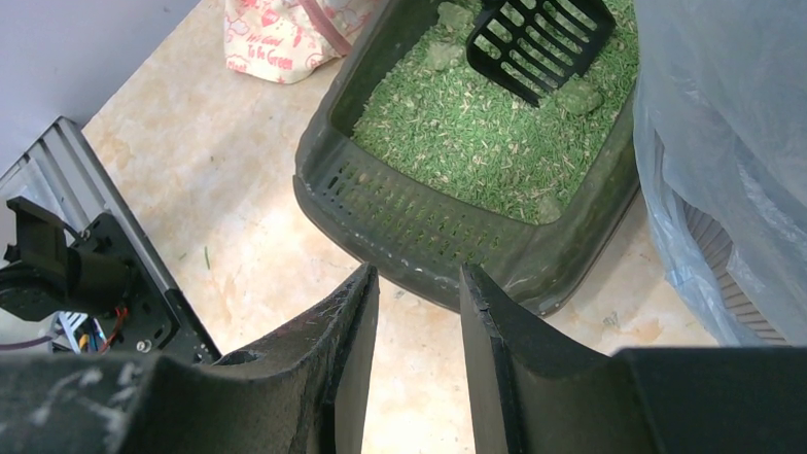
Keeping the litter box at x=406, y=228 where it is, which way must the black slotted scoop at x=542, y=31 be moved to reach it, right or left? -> left
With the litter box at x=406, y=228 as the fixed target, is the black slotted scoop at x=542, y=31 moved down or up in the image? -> down
